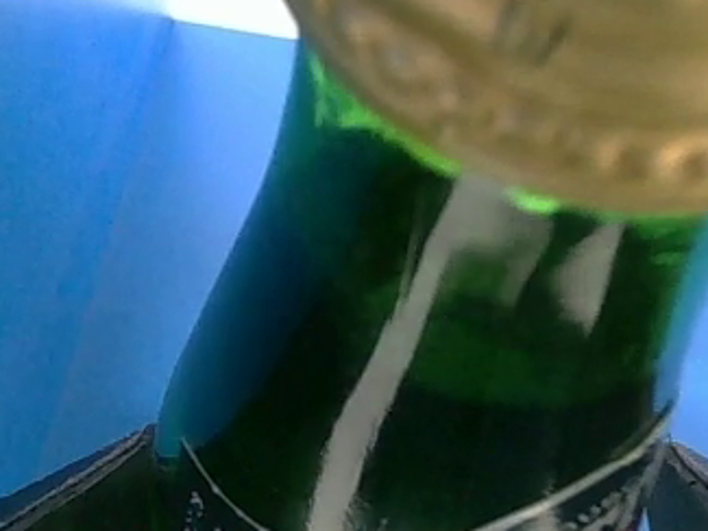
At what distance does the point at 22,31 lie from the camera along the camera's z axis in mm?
158

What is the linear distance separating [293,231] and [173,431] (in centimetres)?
4.3

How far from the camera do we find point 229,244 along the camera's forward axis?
22.2cm

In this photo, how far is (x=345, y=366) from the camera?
0.09 m

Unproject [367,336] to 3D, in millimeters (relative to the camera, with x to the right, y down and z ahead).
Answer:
(1, 7, 87)

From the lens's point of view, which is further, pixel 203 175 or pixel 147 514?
pixel 203 175

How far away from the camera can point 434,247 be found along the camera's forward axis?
0.08 metres

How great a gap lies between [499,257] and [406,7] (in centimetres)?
2.4

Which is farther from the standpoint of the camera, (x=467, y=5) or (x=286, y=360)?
(x=286, y=360)

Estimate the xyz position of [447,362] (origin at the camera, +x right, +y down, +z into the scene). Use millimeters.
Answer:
(10, 10, 86)

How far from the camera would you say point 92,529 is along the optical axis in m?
0.12

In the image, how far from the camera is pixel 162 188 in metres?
0.23

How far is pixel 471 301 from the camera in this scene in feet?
0.27

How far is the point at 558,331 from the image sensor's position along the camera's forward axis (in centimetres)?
8.3

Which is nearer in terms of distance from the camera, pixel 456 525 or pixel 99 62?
pixel 456 525

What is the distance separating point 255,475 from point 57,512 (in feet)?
0.09

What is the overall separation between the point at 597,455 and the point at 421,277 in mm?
33

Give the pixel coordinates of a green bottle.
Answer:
(423, 318)
